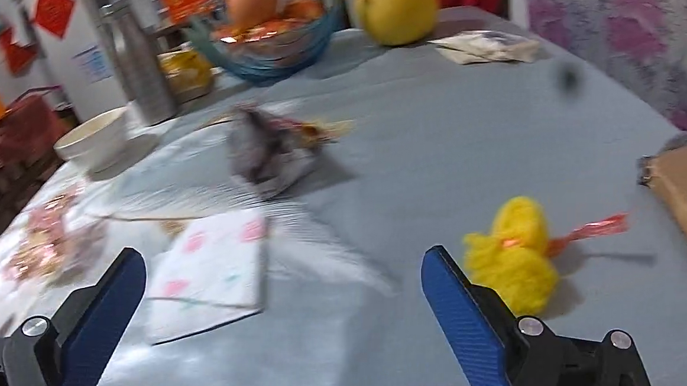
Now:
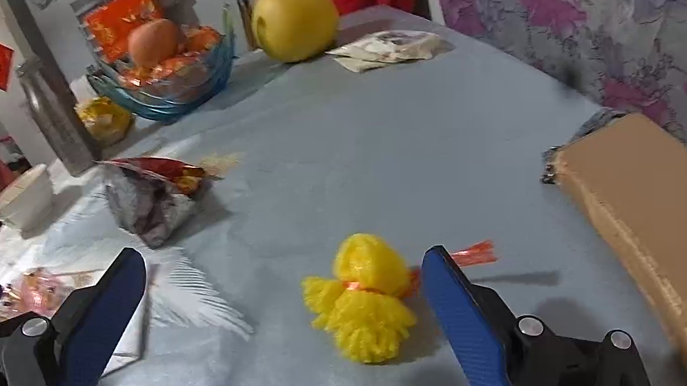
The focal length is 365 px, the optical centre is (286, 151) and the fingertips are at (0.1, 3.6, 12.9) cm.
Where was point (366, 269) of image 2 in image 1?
[526, 228]
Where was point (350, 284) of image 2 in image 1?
[507, 242]
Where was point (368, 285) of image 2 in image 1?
[527, 242]
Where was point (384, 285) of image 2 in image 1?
[540, 245]
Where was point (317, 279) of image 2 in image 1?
[479, 236]
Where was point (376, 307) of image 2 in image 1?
[533, 264]
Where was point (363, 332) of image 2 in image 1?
[520, 287]
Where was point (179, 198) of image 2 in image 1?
[300, 153]
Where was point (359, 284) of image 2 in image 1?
[518, 241]
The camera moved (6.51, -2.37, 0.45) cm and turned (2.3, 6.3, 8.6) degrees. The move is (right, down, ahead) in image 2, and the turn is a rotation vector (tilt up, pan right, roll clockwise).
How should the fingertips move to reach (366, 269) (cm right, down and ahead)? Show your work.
In image 1: (526, 228)
Lens distortion: too large to triangulate
Depth ≈ 15.2 cm
Right of the camera ≈ 3.5 cm
Down from the camera ≈ 5.2 cm
From the fingertips = (right, down, depth) − fingertips = (3.5, 5.2, 15.2) − (0.1, 3.6, 12.9) = (3.4, 1.6, 2.3) cm
Between the fingers? no
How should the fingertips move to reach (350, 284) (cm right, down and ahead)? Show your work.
In image 1: (507, 242)
Lens distortion: too large to triangulate
Depth ≈ 15.5 cm
Right of the camera ≈ 2.9 cm
Down from the camera ≈ 6.0 cm
From the fingertips = (right, down, depth) − fingertips = (2.9, 6.0, 15.5) − (0.1, 3.6, 12.9) = (2.8, 2.4, 2.6) cm
Between the fingers? no
